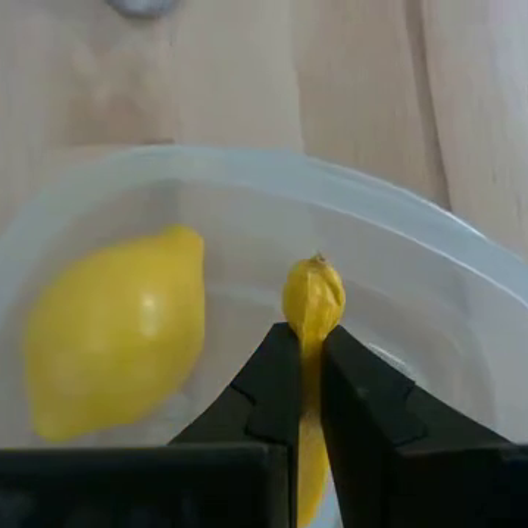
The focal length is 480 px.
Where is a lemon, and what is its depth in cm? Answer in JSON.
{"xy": [113, 336], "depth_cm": 11.2}
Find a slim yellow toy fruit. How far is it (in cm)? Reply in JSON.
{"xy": [312, 293], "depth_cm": 10.3}
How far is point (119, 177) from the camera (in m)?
0.159
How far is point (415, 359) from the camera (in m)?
0.163
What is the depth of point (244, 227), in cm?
16.1
